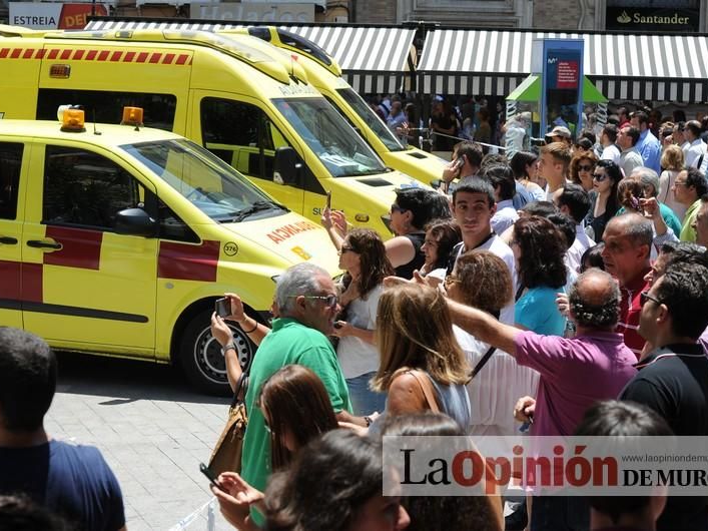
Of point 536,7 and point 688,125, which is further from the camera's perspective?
point 536,7

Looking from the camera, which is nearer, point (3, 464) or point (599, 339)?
point (3, 464)

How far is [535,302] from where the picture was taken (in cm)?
550

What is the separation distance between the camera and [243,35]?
42.1 feet

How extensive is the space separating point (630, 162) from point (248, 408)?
9228 mm

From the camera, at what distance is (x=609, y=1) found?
3034cm

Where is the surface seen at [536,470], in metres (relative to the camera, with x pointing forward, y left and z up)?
(4.56, -0.70, -0.79)

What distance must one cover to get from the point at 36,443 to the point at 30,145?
545 cm

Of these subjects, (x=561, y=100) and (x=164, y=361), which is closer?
(x=164, y=361)

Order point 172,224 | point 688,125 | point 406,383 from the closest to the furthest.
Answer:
point 406,383 < point 172,224 < point 688,125

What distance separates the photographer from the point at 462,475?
3.25 meters

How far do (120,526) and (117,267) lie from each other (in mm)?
4920

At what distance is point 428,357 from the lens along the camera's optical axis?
4142 mm

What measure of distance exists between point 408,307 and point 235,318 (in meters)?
1.27

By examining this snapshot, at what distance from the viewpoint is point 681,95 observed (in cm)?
2267

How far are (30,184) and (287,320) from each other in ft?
14.0

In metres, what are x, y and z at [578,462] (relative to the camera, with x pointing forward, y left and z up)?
(3.78, -0.72, -0.63)

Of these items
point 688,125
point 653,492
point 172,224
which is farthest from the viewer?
point 688,125

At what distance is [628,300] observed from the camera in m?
5.59

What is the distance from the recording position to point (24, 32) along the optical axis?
12.2 m

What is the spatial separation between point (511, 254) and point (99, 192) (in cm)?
346

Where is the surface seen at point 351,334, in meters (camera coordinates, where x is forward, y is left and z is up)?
(5.85, 0.01, -0.34)

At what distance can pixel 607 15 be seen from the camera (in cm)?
3059
